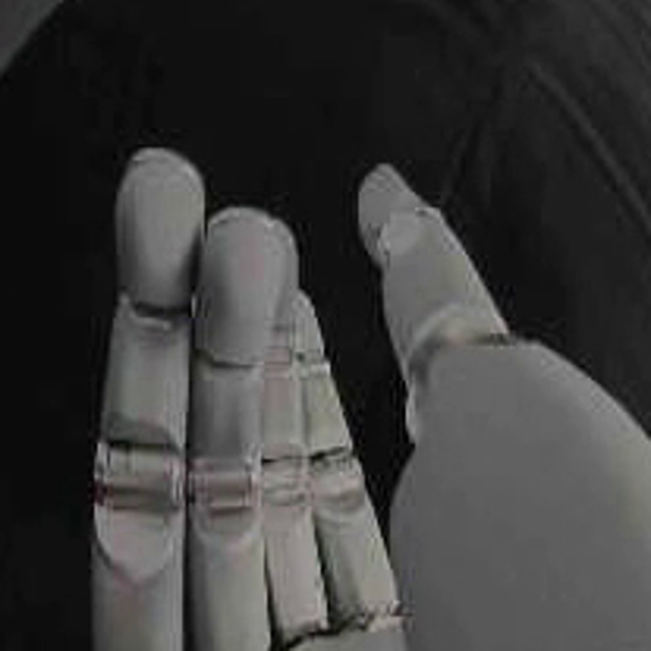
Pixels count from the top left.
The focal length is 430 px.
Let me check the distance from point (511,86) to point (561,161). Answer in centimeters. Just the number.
18.6
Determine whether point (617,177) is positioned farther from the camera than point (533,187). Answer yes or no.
Yes
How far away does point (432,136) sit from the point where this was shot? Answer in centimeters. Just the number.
73.8
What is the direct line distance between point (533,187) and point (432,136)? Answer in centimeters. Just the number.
25.8
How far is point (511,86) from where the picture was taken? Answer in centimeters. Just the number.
83.5
